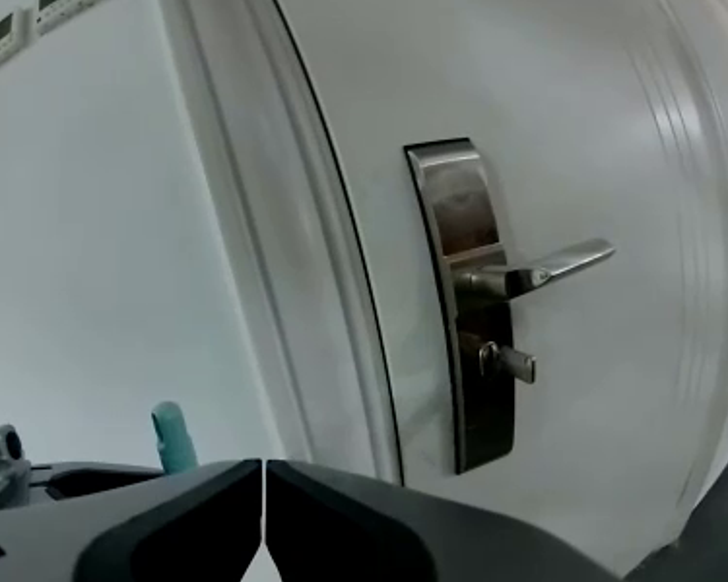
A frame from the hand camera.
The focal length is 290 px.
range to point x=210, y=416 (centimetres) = 22.8
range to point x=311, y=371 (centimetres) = 23.3
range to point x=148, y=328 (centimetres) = 20.8
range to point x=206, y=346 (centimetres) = 22.4
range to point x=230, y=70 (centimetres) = 19.6
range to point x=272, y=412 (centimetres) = 22.0
